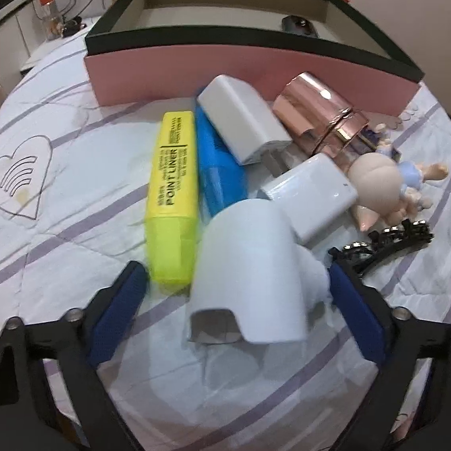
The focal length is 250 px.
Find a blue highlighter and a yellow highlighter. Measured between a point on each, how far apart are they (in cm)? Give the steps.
Blue highlighter: pixel (222, 177), depth ≈ 12.5 cm
Yellow highlighter: pixel (171, 202), depth ≈ 11.4 cm
Difference across the image ≈ 2.7 cm
Depth difference = 12.5 - 11.4 = 1.1 cm
Straight-line distance = √(difference across the image² + depth difference²) = √(2.7² + 1.1²) = 2.9 cm
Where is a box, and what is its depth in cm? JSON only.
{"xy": [180, 28], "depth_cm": 12.1}
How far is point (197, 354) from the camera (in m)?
0.093
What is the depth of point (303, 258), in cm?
9.7
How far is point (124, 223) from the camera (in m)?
0.118
